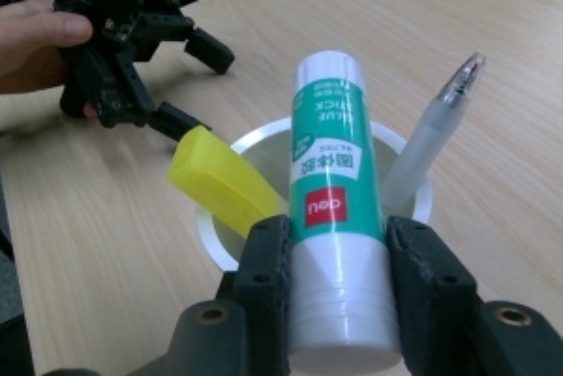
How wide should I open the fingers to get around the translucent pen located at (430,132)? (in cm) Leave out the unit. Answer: 1.0
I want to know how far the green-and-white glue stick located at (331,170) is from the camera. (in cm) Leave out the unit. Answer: 10.7
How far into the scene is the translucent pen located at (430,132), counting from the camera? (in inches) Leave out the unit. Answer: 5.1
